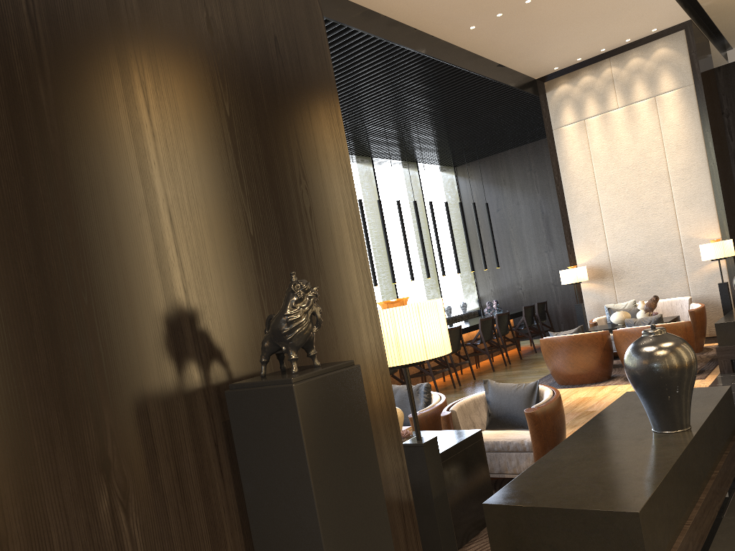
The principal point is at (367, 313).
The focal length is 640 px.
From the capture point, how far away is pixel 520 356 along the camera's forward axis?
10408 mm

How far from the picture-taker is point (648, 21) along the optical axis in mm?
7953

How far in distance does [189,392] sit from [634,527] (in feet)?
4.94

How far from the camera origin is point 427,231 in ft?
41.4

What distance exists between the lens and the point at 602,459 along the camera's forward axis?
2684 mm

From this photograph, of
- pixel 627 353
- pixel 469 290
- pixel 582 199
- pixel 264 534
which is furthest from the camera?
pixel 469 290

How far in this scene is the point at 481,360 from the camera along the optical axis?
11082mm

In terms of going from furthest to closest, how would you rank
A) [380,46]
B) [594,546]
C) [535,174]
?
1. [535,174]
2. [380,46]
3. [594,546]

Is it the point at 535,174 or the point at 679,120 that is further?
the point at 535,174

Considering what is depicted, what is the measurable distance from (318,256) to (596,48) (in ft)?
26.7

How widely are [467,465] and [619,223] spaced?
21.7 feet

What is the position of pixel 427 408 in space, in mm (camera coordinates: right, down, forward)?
(418, 665, 4427)

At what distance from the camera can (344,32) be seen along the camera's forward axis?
605 cm

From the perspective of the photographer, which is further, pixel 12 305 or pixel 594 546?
pixel 594 546

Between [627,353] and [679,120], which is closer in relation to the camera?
[627,353]

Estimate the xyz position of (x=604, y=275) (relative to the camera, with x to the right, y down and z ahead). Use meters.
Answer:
(3.43, -0.54, 9.21)

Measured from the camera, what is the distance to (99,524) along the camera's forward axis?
1311mm

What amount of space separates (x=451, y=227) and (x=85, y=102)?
32.2 feet

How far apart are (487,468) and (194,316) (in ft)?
8.27

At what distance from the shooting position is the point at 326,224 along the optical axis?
2.00m

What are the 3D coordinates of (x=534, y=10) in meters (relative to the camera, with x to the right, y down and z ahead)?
(1.83, -3.32, 6.96)

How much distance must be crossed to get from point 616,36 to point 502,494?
303 inches

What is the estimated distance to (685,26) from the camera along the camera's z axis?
821 centimetres
